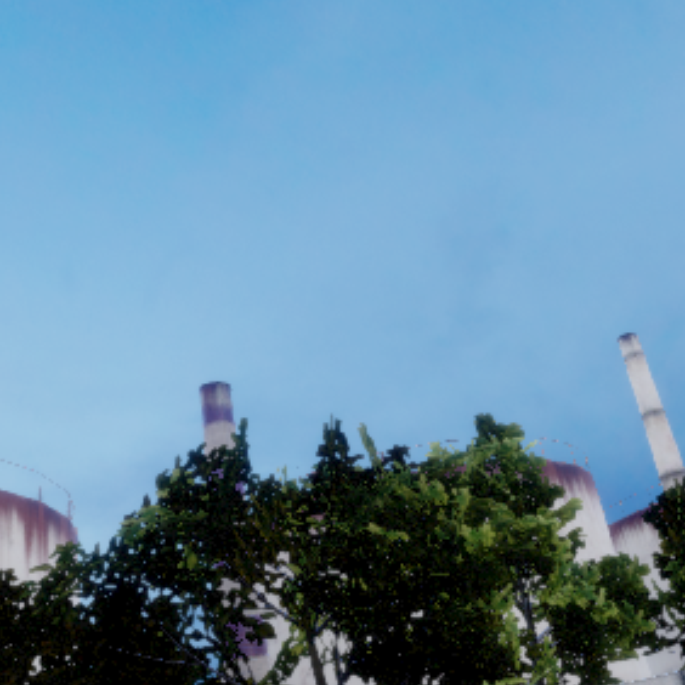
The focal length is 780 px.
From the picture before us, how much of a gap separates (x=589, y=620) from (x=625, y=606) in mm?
924

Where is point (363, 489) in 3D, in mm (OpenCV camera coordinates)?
(379, 2322, 11650)

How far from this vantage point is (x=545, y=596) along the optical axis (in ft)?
56.8

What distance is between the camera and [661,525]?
22667 mm

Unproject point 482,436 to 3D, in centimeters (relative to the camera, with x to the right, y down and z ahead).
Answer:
(382, 264, 2022)

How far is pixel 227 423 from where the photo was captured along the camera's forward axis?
7805cm

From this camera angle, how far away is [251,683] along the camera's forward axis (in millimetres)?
12728

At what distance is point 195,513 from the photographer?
1353 cm

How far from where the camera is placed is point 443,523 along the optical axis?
39.3 feet

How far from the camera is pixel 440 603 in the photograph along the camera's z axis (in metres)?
12.5

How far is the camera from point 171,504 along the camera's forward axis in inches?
542

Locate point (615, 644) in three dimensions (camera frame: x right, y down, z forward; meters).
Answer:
(6.68, 7.44, 17.64)

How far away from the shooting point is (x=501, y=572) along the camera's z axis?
11.8 meters
